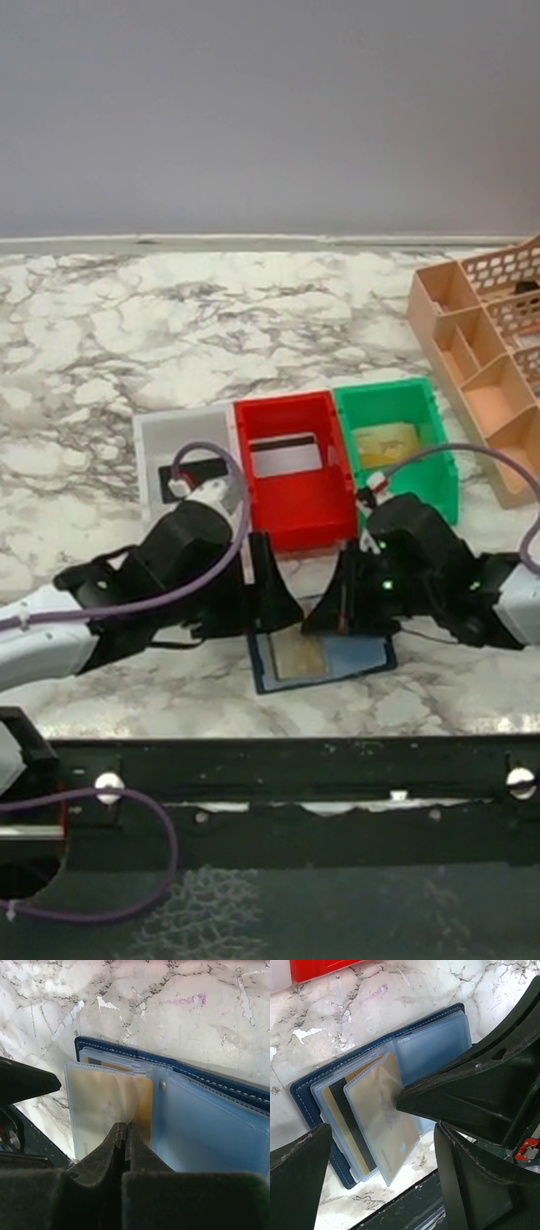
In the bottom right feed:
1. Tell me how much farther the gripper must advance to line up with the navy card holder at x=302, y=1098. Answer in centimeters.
2.0 cm ahead.
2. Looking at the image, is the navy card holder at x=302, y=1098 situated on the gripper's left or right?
Left!
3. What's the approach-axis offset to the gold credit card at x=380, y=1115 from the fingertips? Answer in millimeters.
Roughly 22 mm ahead of the tips.
